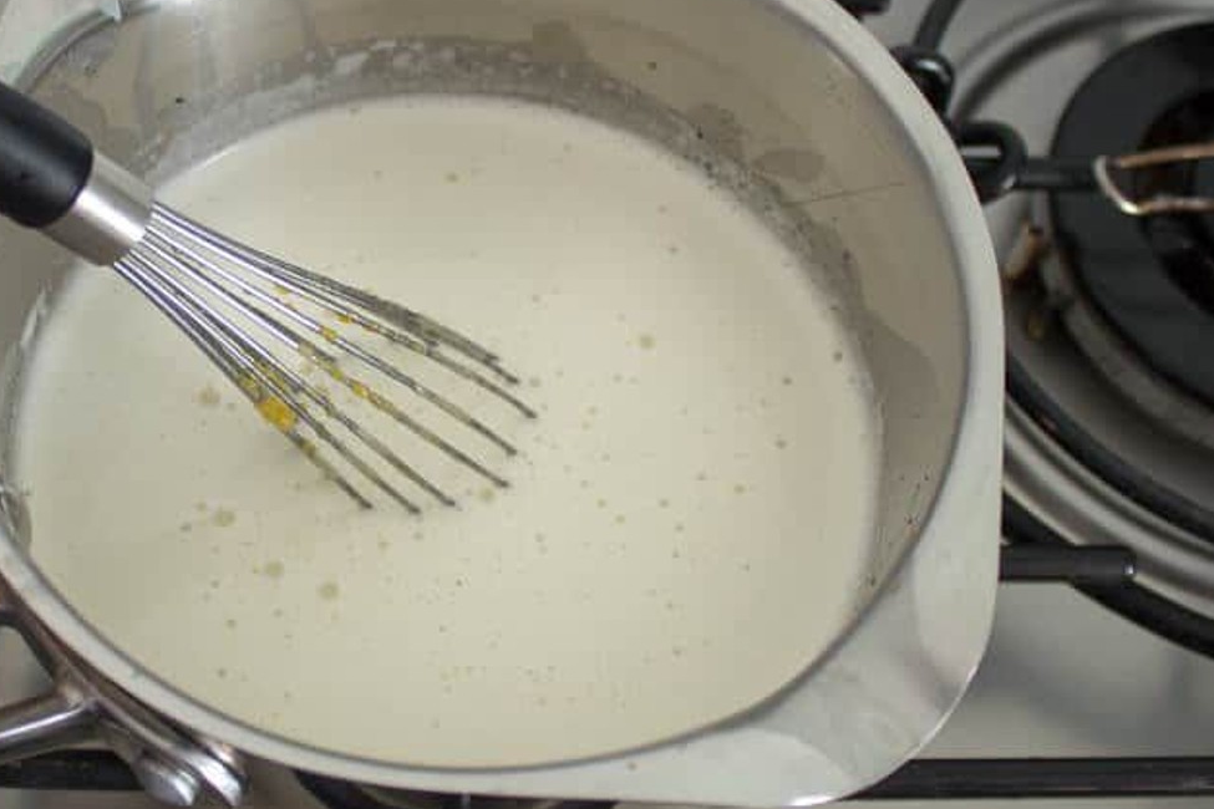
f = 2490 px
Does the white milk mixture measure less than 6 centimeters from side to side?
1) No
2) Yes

1

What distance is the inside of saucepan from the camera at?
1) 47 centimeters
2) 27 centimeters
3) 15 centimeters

1

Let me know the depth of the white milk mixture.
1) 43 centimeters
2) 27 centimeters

1

